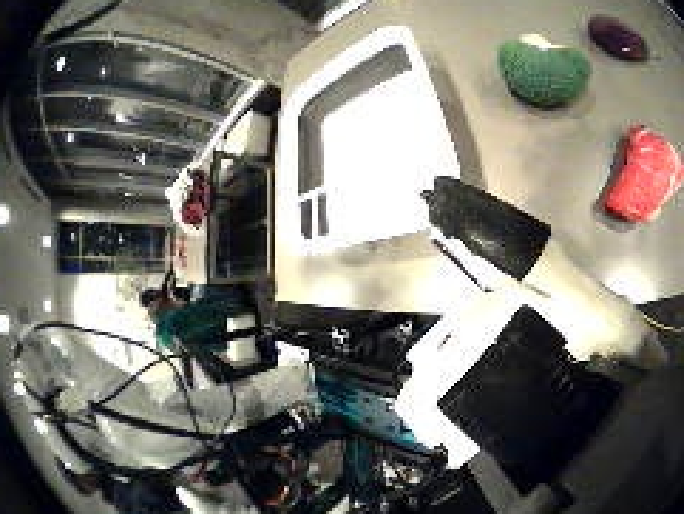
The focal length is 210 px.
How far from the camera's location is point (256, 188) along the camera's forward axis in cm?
215.7

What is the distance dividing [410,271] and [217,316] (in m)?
1.98

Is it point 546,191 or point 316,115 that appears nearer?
point 546,191

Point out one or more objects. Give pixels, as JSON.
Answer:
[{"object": "white rectangular container", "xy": [370, 129]}]

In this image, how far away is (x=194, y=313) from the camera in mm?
1702

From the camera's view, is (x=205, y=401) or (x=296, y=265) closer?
(x=205, y=401)

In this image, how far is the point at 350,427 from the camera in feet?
1.24

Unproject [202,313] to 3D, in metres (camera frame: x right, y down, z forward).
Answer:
(-1.270, 0.515, 1.737)

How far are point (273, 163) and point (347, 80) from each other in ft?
6.32

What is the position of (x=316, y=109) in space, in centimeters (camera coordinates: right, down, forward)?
(-6.7, -34.5, 43.8)

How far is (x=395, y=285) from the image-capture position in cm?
38.3

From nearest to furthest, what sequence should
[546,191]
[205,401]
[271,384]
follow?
[546,191] < [205,401] < [271,384]

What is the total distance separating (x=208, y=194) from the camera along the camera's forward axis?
1290 mm

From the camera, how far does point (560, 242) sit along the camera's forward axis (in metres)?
0.20

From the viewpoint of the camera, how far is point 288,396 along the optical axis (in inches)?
16.05

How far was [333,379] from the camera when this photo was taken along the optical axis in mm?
407

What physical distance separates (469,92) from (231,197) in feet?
8.47

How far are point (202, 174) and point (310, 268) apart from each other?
1487mm
